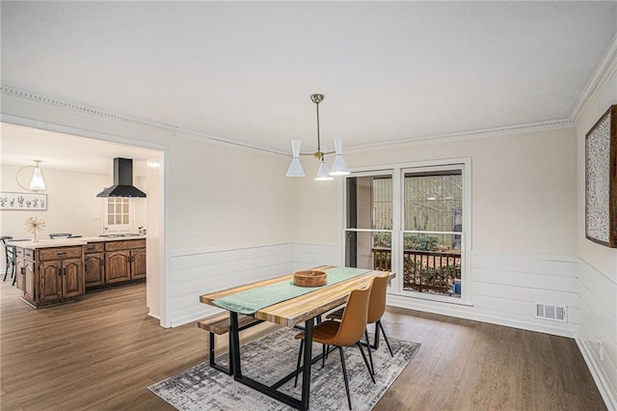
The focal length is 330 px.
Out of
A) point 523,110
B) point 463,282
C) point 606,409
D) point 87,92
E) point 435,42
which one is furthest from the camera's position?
point 463,282

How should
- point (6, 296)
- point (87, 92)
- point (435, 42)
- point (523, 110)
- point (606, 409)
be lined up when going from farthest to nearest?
point (6, 296)
point (523, 110)
point (87, 92)
point (606, 409)
point (435, 42)

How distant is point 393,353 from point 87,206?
26.8 feet

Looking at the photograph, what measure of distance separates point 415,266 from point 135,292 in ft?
15.8

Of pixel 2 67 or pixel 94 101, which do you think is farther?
pixel 94 101

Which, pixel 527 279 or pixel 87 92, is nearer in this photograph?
pixel 87 92

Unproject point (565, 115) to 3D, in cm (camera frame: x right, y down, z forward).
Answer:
(277, -97, 353)

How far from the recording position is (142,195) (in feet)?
19.6

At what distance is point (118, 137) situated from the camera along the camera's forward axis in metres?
3.54

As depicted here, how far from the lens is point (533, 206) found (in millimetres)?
3912

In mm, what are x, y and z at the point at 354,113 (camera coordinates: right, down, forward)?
(482, -969, 3455)

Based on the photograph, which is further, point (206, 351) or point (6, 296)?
point (6, 296)

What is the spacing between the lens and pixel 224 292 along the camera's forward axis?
276 cm

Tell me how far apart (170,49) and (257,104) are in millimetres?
1167

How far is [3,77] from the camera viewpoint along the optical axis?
2.52 m

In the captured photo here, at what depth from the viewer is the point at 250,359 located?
124 inches

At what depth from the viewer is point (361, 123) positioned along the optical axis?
3889 mm

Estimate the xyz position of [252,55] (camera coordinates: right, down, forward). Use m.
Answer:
(-0.37, -0.99, 2.16)

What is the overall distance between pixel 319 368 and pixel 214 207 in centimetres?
259

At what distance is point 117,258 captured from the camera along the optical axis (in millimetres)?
6324

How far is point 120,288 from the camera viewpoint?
20.3 ft

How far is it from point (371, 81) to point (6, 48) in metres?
2.47

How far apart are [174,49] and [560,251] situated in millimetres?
4379
